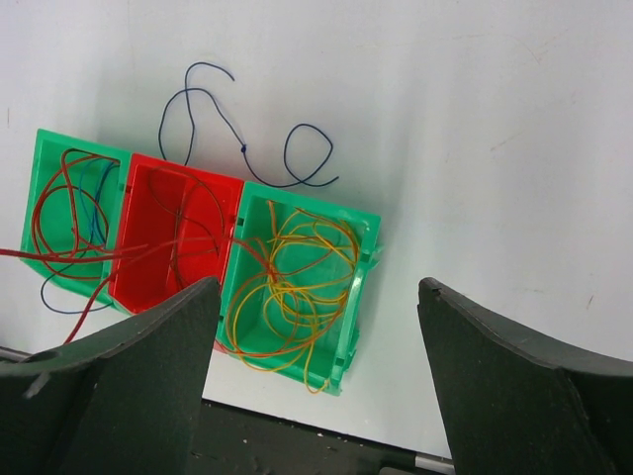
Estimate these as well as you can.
I need to know which is nearer the camera, the spot at pixel (54, 101) or the spot at pixel (500, 128). Answer: The spot at pixel (500, 128).
I need to know which is nearer the camera, the spot at pixel (558, 121) or the spot at pixel (213, 61). Answer: The spot at pixel (558, 121).
Report the depth value at the spot at pixel (429, 63). Answer: 14.2 inches.
Find the distance between the spot at pixel (117, 269) and the spot at pixel (35, 180). Answer: 5.4 inches.
Estimate depth: the spot at pixel (117, 269). Answer: 14.6 inches.
Would you say the spot at pixel (35, 180) lies more than 29 inches from where the camera is? Return a boolean. Answer: False
So how far is the spot at pixel (500, 128) from the spot at pixel (558, 121)? Answer: 1.8 inches.
